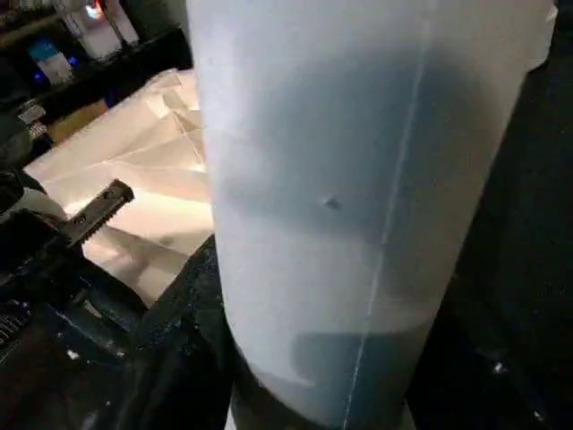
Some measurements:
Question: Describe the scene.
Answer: A large whitish, translucent cylinder with a thin seam down its side fills the middle of the view, with darker shadowy patches on it. To its left is a creased, cream-coloured sheet lit by a warm glow, along with a black toothed part. The rest of the surroundings are dark, with a few small lights at the upper left.

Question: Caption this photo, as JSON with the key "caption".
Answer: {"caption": "A pale, translucent cylinder seen up close in a dark, cluttered space"}

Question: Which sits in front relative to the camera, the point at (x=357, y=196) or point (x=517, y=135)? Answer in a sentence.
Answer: The point at (x=357, y=196) is nearer.

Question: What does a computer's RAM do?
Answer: Temporarily holds data in use

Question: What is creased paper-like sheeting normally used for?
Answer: Sheeting like that is normally used for wrapping or covering things.

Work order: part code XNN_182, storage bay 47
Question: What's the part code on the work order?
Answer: The part code is XNN_182.

